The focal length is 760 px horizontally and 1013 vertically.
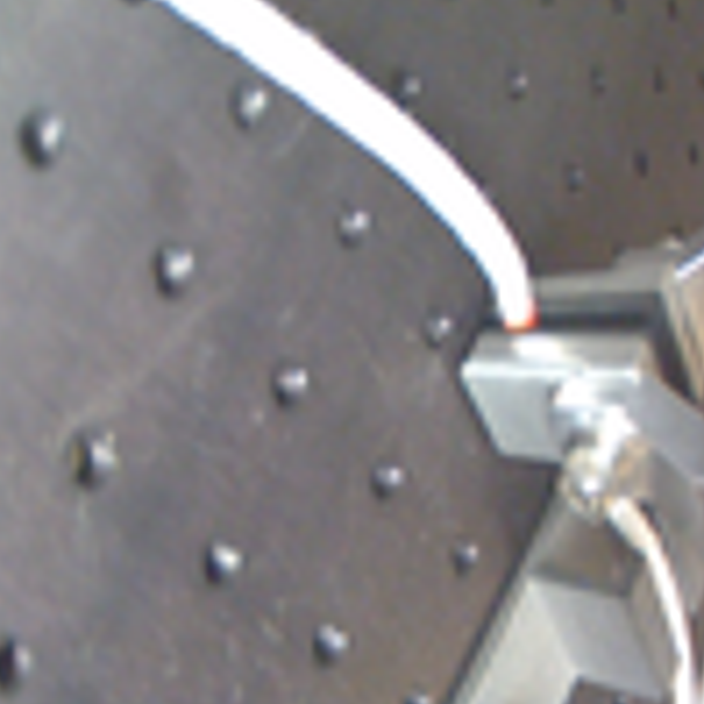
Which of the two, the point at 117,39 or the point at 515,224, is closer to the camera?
the point at 117,39

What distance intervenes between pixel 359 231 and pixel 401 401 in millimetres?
25

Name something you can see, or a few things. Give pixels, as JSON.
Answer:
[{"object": "cable", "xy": [302, 88]}]

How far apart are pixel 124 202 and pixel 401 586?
72mm

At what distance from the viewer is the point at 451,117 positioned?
0.484 feet

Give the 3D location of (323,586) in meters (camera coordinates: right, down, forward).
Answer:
(-0.005, 0.030, 0.126)

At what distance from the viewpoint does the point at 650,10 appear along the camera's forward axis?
20.2cm

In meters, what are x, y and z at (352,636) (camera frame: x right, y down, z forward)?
(0.000, 0.038, 0.130)

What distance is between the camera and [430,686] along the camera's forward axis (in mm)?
141

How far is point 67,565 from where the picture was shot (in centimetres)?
9.9

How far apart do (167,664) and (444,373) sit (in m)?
0.067

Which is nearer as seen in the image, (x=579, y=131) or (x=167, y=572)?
(x=167, y=572)

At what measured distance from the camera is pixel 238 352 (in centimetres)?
11.7

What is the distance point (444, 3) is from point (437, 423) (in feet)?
0.209

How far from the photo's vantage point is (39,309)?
0.319 ft

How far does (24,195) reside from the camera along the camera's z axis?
3.79 inches

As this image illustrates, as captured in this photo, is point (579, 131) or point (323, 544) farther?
point (579, 131)

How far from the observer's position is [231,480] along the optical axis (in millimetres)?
115
